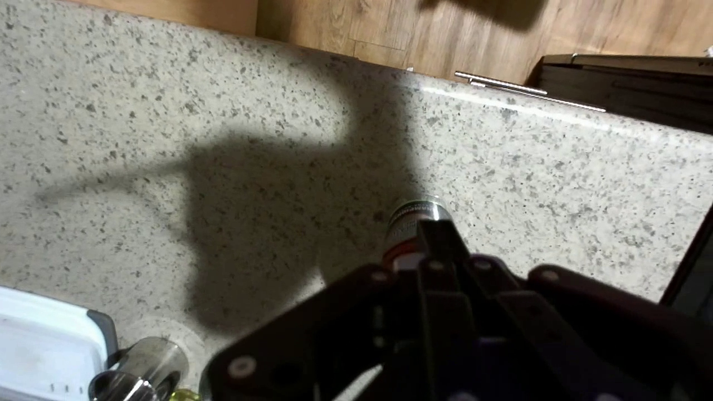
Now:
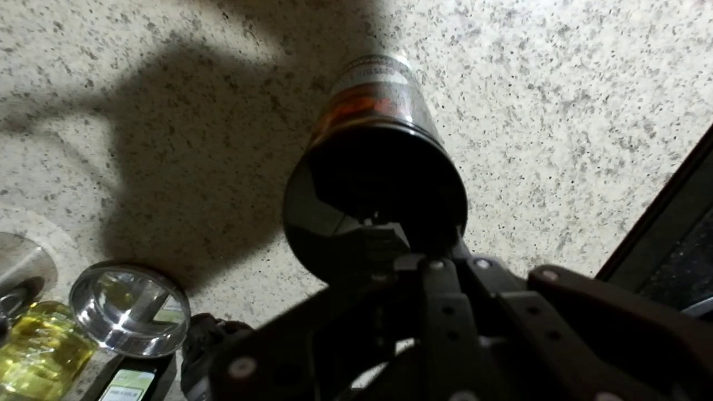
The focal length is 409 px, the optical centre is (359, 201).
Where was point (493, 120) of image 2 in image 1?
[515, 232]
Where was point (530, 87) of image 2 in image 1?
[541, 206]
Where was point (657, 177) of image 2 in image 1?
[666, 265]
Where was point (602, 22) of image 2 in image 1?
[588, 156]
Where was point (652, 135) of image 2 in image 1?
[652, 233]
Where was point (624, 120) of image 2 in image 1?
[624, 223]
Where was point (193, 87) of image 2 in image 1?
[289, 226]
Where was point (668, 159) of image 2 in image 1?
[672, 251]
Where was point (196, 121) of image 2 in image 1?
[292, 249]
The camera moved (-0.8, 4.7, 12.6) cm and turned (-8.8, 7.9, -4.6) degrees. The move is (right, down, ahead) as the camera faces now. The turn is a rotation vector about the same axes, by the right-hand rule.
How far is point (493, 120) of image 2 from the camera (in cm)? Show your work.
Match in image 1: (515, 232)
Lens distortion: small
Without the rotation = (515, 232) rotated by (8.8, -7.9, 4.6) degrees = (453, 179)
Shift in y = 179 − 120 = 59 px
Pixels from centre = 179 − 201 = -22 px
Depth = (focal length × move down − pixels from centre × move ahead) ÷ shift = (409 × 4.7 − (-22) × 12.6) ÷ 59 = (1922.3 − (-277.2)) ÷ 59 = 2199.5 ÷ 59 = 37.3 cm
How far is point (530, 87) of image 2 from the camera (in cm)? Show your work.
Match in image 1: (541, 206)
Lens distortion: small
Without the rotation = (541, 206) rotated by (8.8, -7.9, 4.6) degrees = (479, 156)
Shift in y = 156 − 87 = 69 px
Pixels from centre = 156 − 201 = -45 px
Depth = (focal length × move down − pixels from centre × move ahead) ÷ shift = (409 × 4.7 − (-45) × 12.6) ÷ 69 = (1922.3 − (-567)) ÷ 69 = 2489.3 ÷ 69 = 36.1 cm
